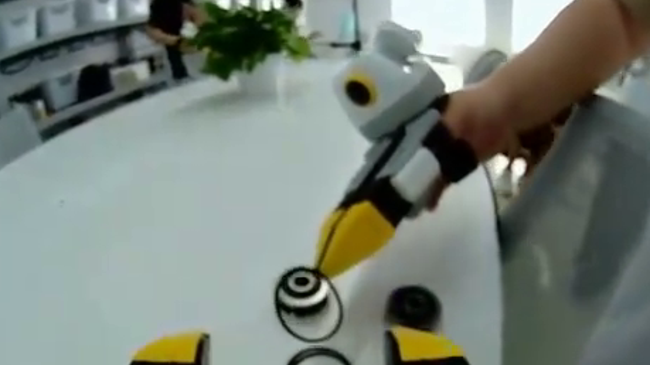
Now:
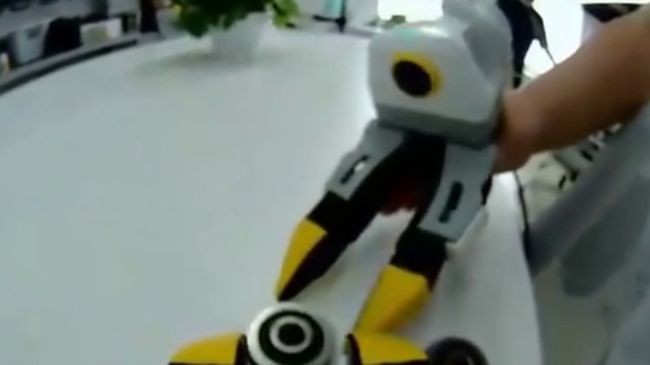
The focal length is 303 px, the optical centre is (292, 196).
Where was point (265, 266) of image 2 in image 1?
[288, 250]
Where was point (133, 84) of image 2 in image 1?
[175, 126]
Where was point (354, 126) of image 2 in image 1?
[360, 148]
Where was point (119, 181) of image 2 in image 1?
[180, 204]
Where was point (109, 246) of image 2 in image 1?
[179, 246]
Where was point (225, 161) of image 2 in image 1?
[259, 185]
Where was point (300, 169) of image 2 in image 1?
[315, 185]
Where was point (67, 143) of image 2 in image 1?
[129, 179]
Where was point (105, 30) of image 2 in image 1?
[134, 73]
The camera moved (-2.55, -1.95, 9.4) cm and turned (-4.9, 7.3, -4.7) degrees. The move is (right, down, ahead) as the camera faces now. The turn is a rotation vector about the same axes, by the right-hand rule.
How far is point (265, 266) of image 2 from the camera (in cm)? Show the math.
Match in image 1: (288, 250)
Lens distortion: small
Corrected for the turn = (288, 250) rotated by (4.9, -7.3, 4.7) degrees = (246, 222)
Shift in y = 222 − 266 = -44 px
Pixels from centre = 222 − 196 = 26 px
Depth = (focal length × move down − pixels from centre × move ahead) / shift = (303 × (-1.95) − 26 × 9.4) / (-44) = (-590.85 − 244.4) / (-44) = -835.25 / (-44) = 19.0 cm
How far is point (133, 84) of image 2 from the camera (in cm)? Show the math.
Match in image 1: (175, 126)
Lens distortion: too large to triangulate
Depth by eye ≈ 52.5 cm
